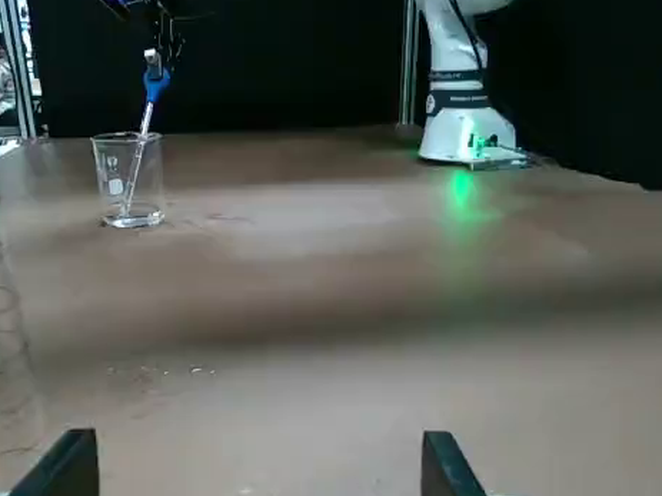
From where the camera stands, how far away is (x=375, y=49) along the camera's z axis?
5.738 feet

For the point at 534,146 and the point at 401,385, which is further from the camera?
the point at 534,146

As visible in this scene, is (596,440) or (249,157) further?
(249,157)

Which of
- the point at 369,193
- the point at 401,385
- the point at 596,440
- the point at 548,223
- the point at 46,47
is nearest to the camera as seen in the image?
the point at 596,440

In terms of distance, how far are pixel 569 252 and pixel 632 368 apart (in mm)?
262

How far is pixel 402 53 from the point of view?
5.818 ft

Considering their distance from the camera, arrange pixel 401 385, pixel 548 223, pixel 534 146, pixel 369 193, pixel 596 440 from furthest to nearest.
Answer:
pixel 534 146, pixel 369 193, pixel 548 223, pixel 401 385, pixel 596 440

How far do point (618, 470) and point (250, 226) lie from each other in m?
0.536

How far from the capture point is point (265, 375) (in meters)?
0.400

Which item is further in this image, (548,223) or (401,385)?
(548,223)

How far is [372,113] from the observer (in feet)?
5.942

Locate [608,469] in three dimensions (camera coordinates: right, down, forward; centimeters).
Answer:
(15.3, 12.3, 31.3)

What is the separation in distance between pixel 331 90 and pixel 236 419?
1.526 metres

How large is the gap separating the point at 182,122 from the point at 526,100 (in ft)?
3.190

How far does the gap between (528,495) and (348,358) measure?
16.5 cm

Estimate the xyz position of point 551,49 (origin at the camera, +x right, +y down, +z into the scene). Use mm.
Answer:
(432, -391, 1125)

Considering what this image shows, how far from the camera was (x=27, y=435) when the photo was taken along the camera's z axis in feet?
0.561

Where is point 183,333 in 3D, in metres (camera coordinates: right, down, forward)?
(-0.124, 0.072, 0.457)

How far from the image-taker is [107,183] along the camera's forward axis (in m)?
0.737

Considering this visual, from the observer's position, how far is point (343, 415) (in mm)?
356

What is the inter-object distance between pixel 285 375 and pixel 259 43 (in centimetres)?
144.1

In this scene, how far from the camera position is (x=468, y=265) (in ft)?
2.020

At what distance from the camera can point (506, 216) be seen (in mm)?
803
